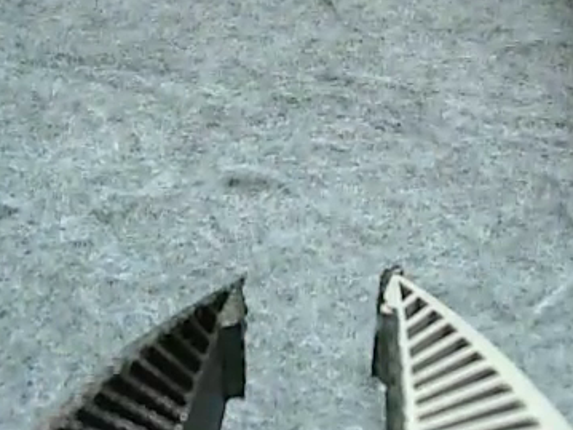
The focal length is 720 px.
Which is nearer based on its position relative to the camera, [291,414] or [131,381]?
[131,381]

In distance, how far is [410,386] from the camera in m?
0.101

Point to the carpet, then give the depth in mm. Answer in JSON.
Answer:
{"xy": [93, 48], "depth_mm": 224}

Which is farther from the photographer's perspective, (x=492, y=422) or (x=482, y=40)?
(x=482, y=40)

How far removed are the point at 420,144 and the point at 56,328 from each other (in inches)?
4.27

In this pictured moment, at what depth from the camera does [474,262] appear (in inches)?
7.24

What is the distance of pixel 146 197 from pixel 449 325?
10.9 cm

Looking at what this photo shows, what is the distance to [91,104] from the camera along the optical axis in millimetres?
215

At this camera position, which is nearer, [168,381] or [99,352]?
[168,381]

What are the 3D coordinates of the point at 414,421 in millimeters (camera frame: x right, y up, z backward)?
(16, -27, -94)

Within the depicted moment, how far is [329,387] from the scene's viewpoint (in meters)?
0.173

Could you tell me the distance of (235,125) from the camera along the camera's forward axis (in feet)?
0.680

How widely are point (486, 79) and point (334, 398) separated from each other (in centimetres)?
10.2

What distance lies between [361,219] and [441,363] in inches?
3.48

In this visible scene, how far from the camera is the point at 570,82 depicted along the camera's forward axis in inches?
8.11

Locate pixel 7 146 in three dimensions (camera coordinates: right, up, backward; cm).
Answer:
(-8.1, 2.0, -21.0)

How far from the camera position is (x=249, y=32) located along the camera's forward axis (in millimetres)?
222

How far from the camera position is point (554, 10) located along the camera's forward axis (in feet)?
0.715
